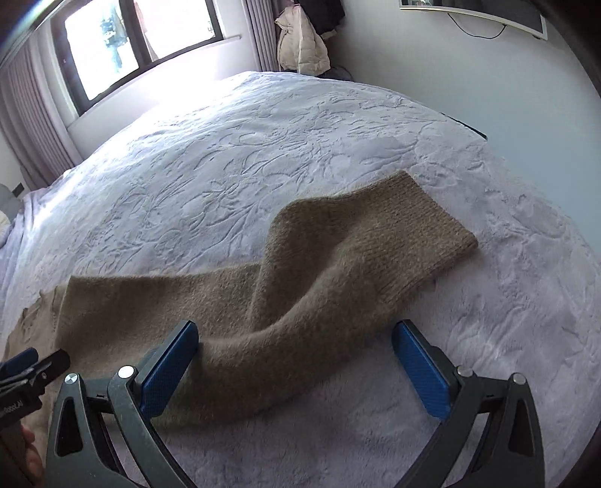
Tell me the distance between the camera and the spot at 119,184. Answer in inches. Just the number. 13.1
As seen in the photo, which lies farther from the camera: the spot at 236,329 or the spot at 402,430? spot at 236,329
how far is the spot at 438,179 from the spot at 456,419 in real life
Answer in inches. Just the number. 6.5
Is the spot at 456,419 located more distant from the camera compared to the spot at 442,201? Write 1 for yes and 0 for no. 0
